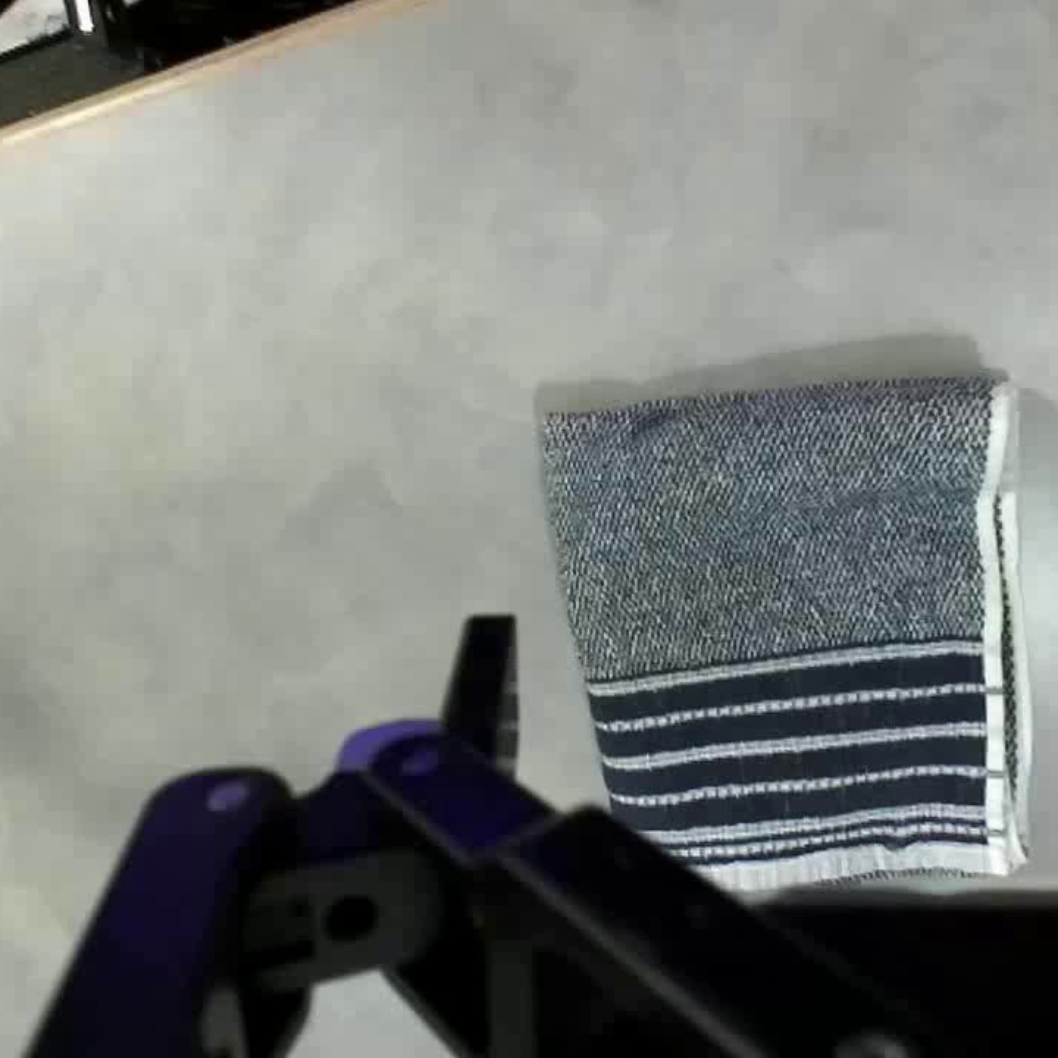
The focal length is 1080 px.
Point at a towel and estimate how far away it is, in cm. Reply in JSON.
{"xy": [786, 526], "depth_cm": 48.3}
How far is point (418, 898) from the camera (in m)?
0.12
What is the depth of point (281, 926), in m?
0.11
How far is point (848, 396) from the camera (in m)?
0.47
